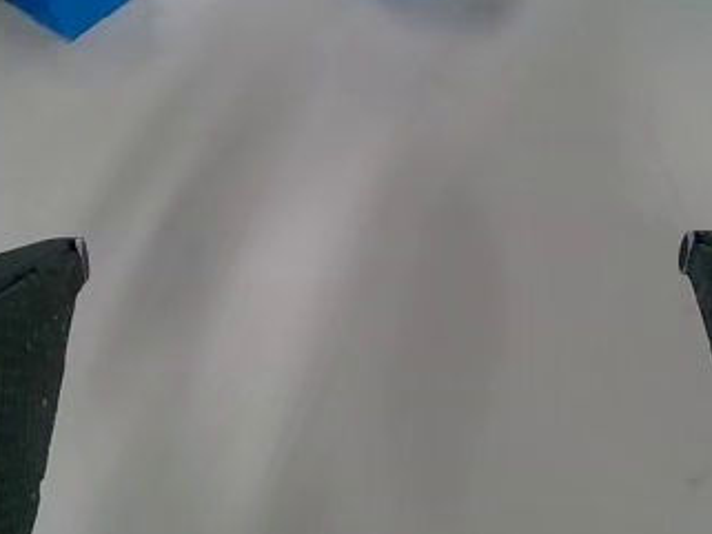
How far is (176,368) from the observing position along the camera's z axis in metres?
0.152

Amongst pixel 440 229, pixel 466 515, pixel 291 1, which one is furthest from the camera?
pixel 291 1

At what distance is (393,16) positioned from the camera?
198 millimetres

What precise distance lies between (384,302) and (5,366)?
84 millimetres

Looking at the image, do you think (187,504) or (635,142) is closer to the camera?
(187,504)

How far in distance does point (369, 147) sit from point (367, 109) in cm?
1.1

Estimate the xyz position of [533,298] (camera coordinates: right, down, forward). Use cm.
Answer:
(3.1, 0.5, 15.3)

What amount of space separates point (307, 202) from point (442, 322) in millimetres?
37

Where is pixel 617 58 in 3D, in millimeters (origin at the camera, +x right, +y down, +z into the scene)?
(55, -44, 184)

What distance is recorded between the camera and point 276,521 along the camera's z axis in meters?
0.136

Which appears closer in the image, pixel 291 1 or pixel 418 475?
pixel 418 475

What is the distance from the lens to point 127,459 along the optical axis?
144 millimetres

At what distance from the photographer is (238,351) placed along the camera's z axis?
15.3 cm

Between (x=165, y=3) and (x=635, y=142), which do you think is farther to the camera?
(x=165, y=3)

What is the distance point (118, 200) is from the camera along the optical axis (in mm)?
174

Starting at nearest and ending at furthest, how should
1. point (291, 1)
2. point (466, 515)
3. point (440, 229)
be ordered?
point (466, 515) → point (440, 229) → point (291, 1)

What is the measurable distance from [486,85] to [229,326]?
2.94 inches

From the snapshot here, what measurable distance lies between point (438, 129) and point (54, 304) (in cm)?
10.2

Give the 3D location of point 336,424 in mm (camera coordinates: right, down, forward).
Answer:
(-3, 25, 144)

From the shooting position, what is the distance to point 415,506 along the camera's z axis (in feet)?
0.443

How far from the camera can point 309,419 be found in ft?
0.474

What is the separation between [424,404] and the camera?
0.144m
